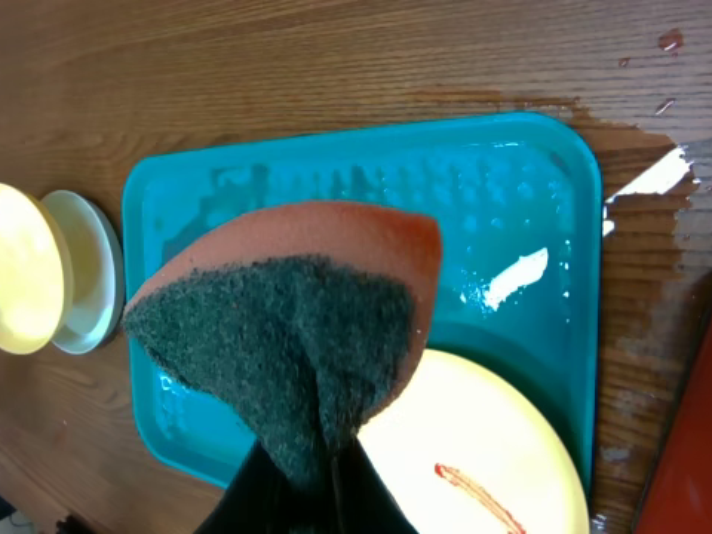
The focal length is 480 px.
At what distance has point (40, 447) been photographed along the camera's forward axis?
60.9cm

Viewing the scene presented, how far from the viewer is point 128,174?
476 mm

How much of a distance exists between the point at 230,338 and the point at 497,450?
27.6 centimetres

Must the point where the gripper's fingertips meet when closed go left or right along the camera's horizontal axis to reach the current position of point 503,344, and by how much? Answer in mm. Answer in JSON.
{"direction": "right", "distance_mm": 102}

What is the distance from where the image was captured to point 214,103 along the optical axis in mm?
413

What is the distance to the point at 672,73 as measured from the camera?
0.266 metres

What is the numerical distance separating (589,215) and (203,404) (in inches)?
14.21

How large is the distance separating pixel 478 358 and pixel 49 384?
550 millimetres

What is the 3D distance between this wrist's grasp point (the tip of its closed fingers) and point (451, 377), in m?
0.238

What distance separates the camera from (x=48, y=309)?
47.8 centimetres

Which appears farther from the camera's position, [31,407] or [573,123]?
[31,407]

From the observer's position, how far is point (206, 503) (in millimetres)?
460

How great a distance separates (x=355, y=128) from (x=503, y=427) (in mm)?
224

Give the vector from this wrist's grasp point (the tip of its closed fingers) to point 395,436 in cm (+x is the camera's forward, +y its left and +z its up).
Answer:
(25.1, -3.7, -8.6)

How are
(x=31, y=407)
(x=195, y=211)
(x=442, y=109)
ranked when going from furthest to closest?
(x=31, y=407) → (x=195, y=211) → (x=442, y=109)

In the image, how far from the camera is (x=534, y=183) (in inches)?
11.73

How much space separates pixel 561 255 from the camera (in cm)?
29.5

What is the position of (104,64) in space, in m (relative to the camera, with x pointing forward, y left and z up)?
(0.480, 0.265, 0.214)

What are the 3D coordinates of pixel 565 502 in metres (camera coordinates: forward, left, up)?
(0.287, -0.119, -0.134)

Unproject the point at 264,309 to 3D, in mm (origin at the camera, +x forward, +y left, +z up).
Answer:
(76, 15, -7)

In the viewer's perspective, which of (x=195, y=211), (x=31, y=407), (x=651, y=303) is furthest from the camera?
(x=31, y=407)

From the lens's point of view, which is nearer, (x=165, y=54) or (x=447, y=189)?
(x=447, y=189)

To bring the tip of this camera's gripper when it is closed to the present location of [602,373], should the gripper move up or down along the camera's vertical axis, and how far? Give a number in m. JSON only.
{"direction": "down", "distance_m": 0.027}

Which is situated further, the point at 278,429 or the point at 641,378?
the point at 641,378

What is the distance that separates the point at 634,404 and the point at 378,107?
24.2cm

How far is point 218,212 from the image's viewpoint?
418mm

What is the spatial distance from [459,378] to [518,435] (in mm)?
46
